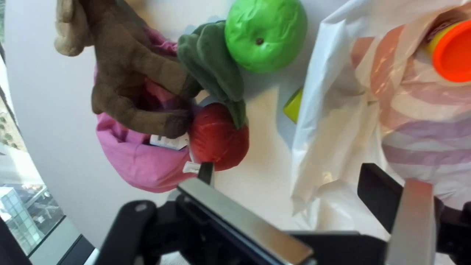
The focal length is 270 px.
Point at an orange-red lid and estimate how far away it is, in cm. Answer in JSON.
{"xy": [452, 52], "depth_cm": 23.3}
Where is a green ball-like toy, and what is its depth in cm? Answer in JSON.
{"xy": [265, 28], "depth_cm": 23.4}
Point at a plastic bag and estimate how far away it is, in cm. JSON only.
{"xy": [385, 112], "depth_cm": 31.1}
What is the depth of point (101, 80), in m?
0.296
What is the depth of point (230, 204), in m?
0.099
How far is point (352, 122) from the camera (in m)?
0.286
